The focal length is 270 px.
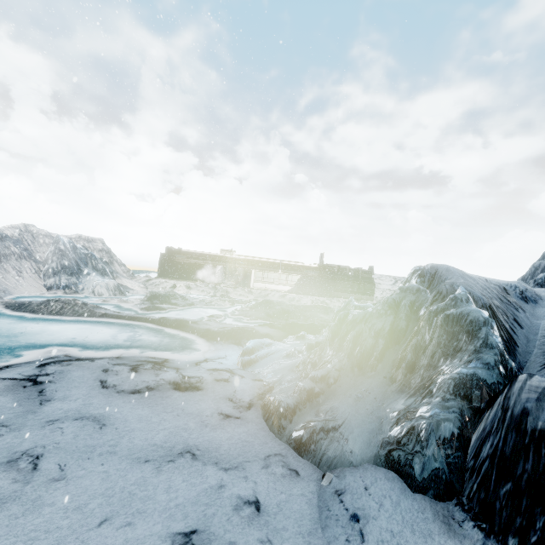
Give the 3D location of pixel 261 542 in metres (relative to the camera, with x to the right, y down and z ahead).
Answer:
(-0.16, 4.15, 4.20)

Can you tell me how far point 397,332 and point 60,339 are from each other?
15.4 m

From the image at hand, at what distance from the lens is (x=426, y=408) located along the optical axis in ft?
17.5

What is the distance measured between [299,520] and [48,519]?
4.00 m

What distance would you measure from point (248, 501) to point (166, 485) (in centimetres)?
156

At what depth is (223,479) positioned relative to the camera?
213 inches

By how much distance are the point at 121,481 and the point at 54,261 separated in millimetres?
28715

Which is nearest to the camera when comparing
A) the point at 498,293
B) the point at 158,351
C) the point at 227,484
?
the point at 227,484

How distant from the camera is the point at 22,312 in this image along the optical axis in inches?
650

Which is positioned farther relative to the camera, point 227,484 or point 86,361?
point 86,361

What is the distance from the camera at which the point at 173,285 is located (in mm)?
34906

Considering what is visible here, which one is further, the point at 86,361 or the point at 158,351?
the point at 158,351

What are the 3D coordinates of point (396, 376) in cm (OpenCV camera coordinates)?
(314, 265, 691)

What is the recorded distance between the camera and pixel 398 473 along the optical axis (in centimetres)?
514

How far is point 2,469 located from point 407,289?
10.7 meters

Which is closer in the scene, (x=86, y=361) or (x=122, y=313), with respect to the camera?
(x=86, y=361)

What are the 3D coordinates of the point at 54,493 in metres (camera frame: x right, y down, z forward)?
(-3.75, 3.79, 4.68)

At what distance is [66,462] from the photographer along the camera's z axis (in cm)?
534

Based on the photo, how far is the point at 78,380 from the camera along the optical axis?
8.72 metres

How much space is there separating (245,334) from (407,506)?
1164 centimetres

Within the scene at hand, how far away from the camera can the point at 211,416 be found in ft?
24.9

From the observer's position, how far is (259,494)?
203 inches

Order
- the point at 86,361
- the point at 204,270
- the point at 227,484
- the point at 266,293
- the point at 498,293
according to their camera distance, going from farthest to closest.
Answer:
the point at 204,270 > the point at 266,293 > the point at 86,361 > the point at 498,293 > the point at 227,484
